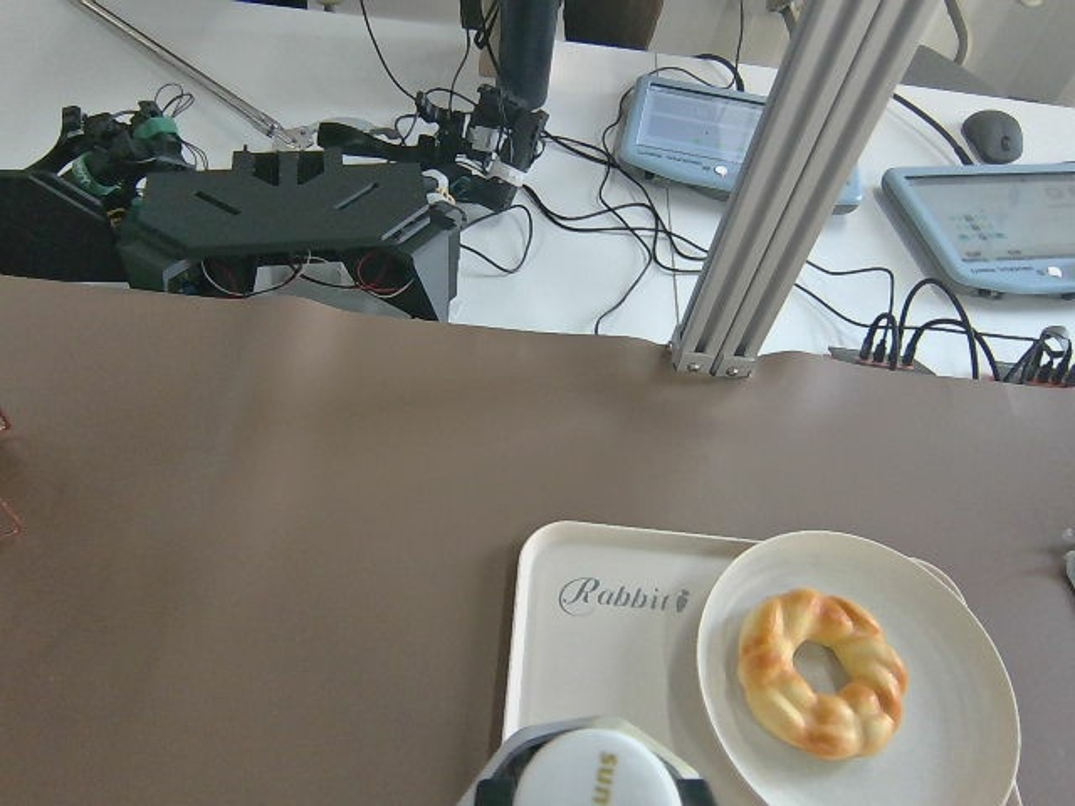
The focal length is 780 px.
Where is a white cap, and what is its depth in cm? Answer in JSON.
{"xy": [592, 764], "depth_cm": 16.5}
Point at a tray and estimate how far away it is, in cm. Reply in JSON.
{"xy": [610, 596], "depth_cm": 51.5}
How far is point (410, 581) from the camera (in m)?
0.508
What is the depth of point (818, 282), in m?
0.888
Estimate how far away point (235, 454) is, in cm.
55.1
